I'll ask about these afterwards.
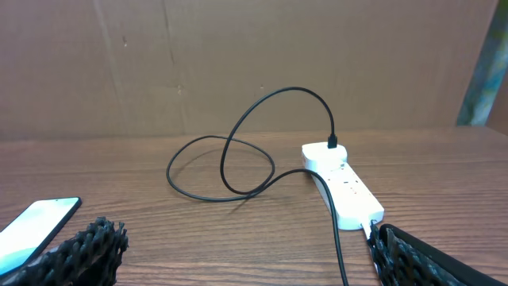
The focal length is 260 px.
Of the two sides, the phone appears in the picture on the left.
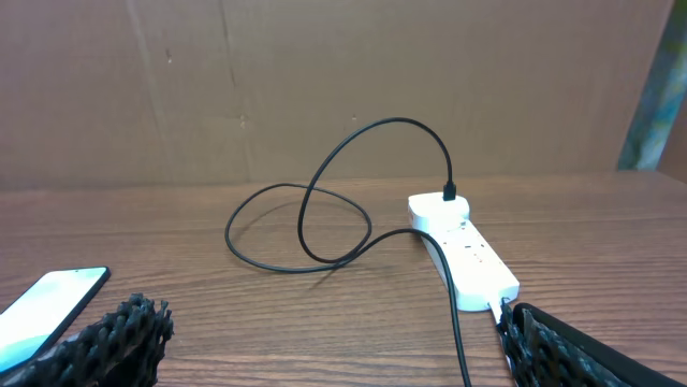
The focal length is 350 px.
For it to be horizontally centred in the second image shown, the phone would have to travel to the right.
